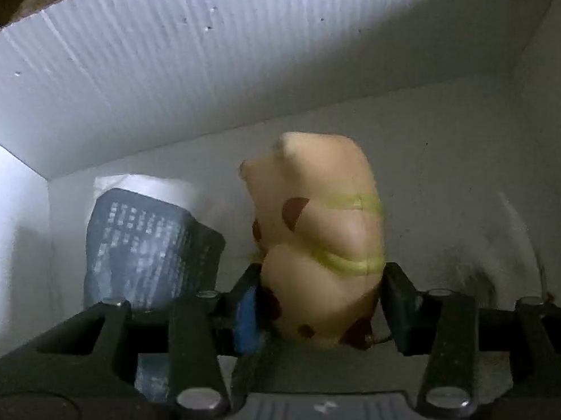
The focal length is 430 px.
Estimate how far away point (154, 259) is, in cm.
13.1
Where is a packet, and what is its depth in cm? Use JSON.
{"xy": [142, 243], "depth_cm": 13.1}
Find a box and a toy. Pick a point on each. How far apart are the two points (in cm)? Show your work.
Box: pixel (272, 22), depth: about 15.3 cm
Toy: pixel (323, 232), depth: about 12.8 cm
Difference in the image plane: about 7.7 cm
Depth difference = 15.3 - 12.8 = 2.5 cm
Distance = sqrt(difference in the image plane^2 + depth difference^2) = sqrt(7.7^2 + 2.5^2) = 8.1 cm
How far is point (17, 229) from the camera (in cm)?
15.6
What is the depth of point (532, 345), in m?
0.07
